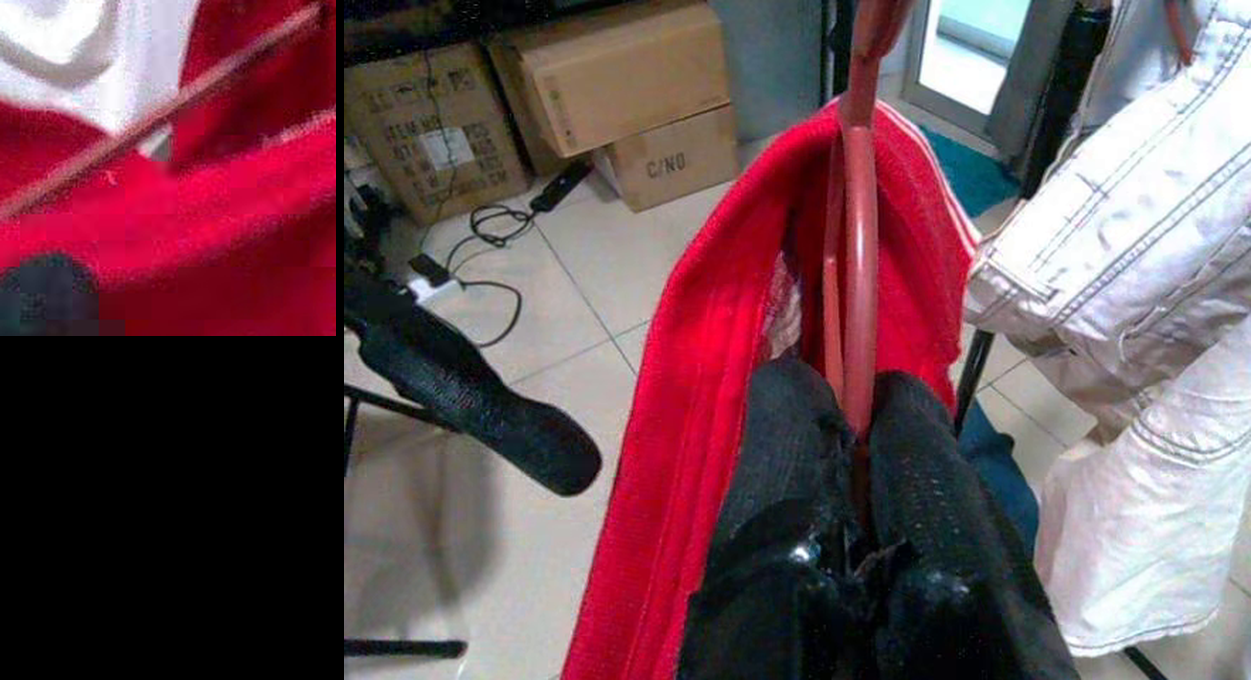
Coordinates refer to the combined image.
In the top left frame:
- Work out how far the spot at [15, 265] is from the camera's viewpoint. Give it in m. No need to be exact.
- 0.09 m
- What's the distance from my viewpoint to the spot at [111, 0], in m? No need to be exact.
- 0.70 m
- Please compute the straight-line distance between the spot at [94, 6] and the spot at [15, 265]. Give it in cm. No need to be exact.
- 62 cm
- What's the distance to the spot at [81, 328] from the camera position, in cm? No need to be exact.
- 9 cm
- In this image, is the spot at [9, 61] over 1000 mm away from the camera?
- no
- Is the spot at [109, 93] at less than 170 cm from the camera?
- yes
